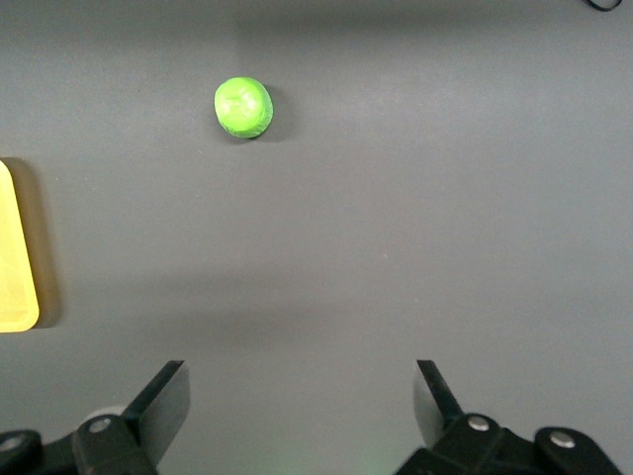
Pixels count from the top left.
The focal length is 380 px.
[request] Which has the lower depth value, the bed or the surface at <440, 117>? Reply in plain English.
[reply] I can't find the bed in this picture.
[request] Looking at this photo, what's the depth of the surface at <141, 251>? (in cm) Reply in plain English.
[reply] Its depth is about 57.3 centimeters.
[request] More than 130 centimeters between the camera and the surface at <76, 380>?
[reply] no
